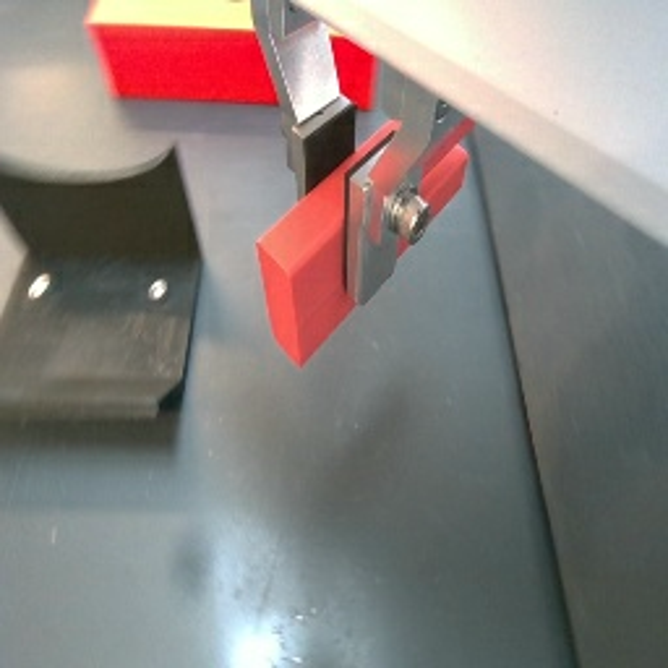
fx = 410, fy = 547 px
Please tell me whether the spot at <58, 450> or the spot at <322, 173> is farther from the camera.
The spot at <58, 450> is the farther one.

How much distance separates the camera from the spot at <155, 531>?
8.4in, roughly.

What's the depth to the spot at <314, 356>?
Close to 10.2in.

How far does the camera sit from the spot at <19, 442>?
It's about 9.0in away.

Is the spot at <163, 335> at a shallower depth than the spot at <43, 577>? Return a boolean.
False

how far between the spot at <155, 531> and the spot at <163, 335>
approx 3.4in

